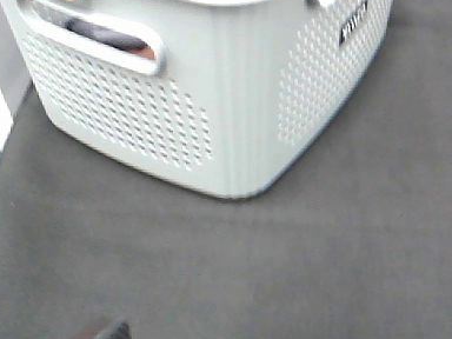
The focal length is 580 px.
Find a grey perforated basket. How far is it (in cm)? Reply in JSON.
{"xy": [257, 64], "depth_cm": 38.7}
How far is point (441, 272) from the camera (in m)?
0.457
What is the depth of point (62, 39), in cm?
41.1
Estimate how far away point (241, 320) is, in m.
0.417
